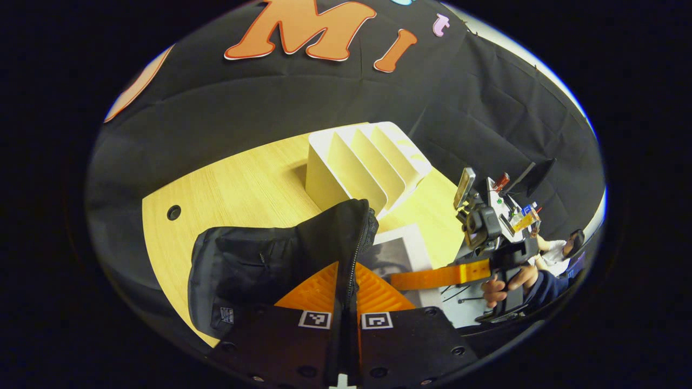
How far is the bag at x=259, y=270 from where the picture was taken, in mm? About 291mm from the camera.
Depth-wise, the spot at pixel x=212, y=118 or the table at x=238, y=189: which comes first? Closer: the spot at pixel x=212, y=118
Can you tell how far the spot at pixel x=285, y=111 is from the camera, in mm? The spot at pixel x=285, y=111 sits about 492mm away.
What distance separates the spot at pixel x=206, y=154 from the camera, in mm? I'd estimate 410mm.
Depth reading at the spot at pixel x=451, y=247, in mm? About 529mm.
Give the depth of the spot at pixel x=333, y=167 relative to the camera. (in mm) The spot at pixel x=333, y=167 sits about 479mm away.
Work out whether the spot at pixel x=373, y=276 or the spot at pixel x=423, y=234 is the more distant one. The more distant is the spot at pixel x=423, y=234.
